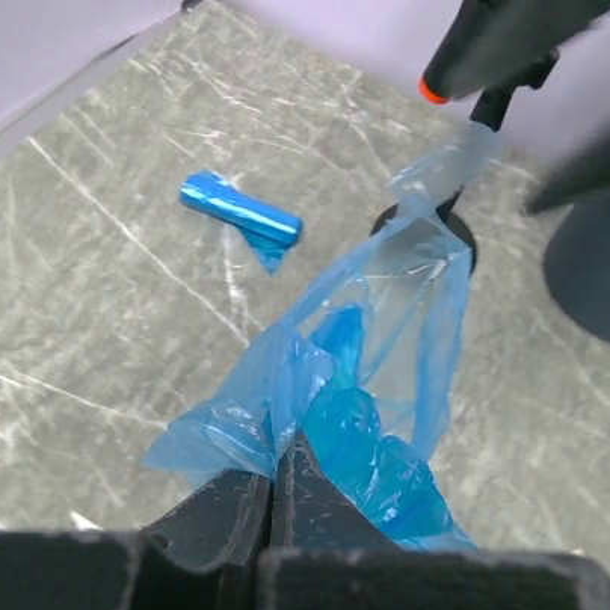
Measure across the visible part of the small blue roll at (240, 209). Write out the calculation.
Actual size ≈ 11.4 cm
Edges: (196, 174), (287, 248)
Apparent size = √((287 - 196)² + (248 - 174)²) = 117 px
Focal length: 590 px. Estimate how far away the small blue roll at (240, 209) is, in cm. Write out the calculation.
Depth = focal length · actual size / apparent size = 590 · 11.4 / 117 = 57.5 cm
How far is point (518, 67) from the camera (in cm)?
22.2
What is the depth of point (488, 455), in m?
0.504
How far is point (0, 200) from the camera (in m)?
0.548
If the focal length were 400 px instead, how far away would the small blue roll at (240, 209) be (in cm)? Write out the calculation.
Depth = focal length · actual size / apparent size = 400 · 11.4 / 117 = 39.0 cm
